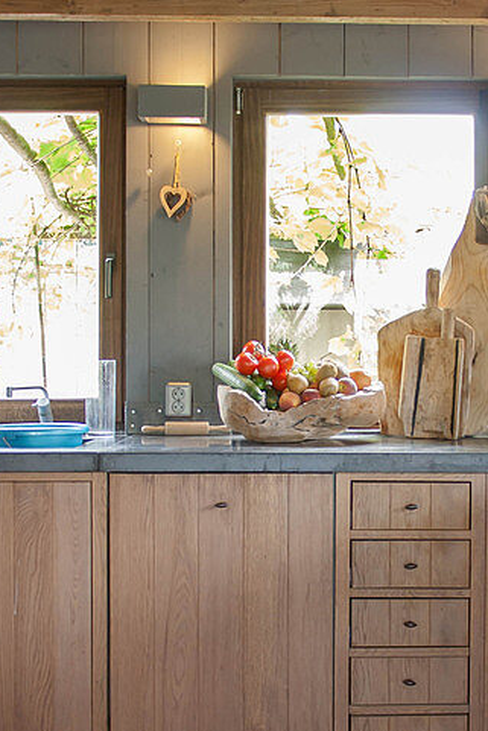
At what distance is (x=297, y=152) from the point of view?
167 inches

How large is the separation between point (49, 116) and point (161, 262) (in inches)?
24.6

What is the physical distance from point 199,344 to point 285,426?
0.57 m

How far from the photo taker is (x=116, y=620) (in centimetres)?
344

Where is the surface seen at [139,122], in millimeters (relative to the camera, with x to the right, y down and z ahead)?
(-328, -767, 4176)

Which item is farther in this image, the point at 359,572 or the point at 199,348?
the point at 199,348

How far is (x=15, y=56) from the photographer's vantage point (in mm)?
4229

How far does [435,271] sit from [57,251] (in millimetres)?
1237

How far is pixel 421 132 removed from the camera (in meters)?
4.22

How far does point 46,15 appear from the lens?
13.0 ft

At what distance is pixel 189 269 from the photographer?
415cm

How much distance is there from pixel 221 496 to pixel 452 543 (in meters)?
0.64

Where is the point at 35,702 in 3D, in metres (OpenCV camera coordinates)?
(-0.57, 0.92, 3.44)

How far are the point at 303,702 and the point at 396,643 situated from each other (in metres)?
0.30

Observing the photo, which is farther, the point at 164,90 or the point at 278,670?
the point at 164,90

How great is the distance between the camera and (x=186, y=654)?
3.43 meters

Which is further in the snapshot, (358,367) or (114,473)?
(358,367)

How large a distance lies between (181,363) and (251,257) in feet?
1.38

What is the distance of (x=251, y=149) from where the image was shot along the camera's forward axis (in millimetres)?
4229

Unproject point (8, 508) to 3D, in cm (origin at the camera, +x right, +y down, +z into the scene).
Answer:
(-63, 39, 345)

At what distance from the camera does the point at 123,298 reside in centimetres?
420
